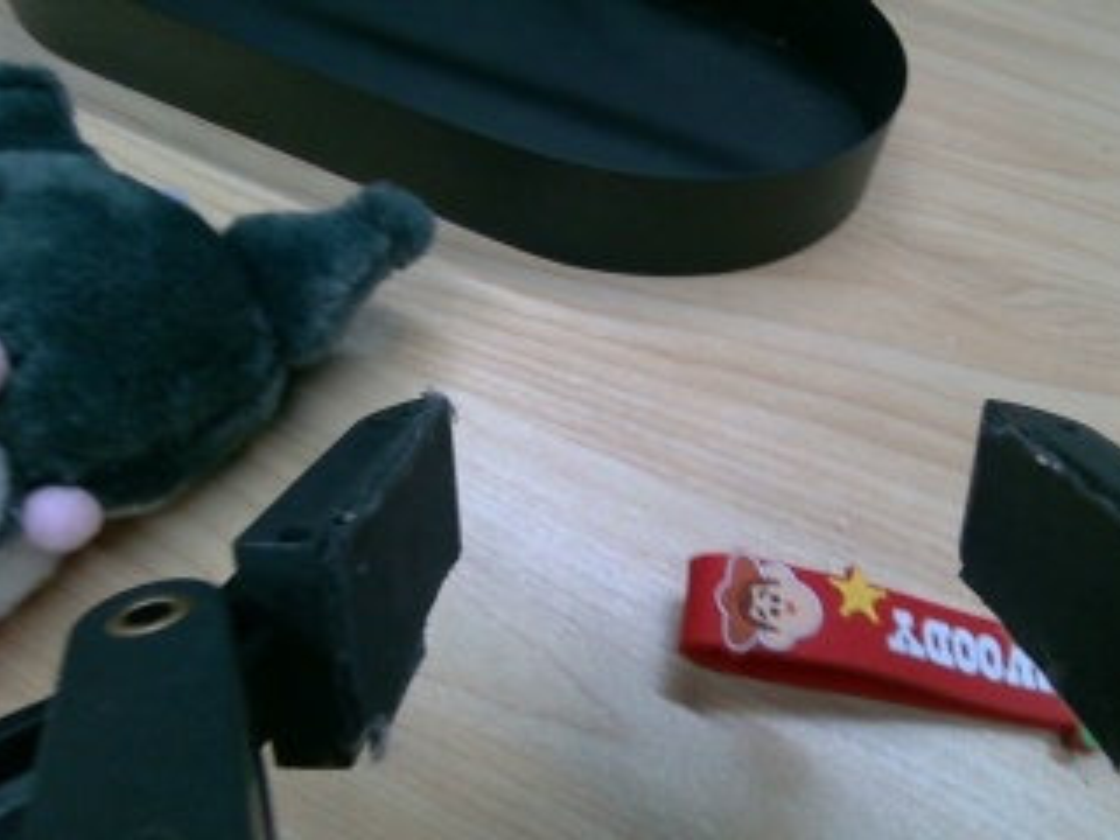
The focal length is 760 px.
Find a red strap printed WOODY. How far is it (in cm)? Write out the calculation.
Position in the image: (792, 624)
Edges: (875, 697), (895, 594)
Size in pixels = √((895 - 875)² + (697 - 594)²) = 105 px
True size ≈ 1.8 cm
Distance from the camera = focal length × true size / size in pixels = 760 × 1.8 / 105 = 13.0 cm
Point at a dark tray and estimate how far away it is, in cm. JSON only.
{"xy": [642, 134], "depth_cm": 23.0}
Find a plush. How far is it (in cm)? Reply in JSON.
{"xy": [117, 323], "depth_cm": 11.5}
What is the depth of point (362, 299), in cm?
14.9
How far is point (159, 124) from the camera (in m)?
0.209
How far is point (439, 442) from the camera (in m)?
0.094
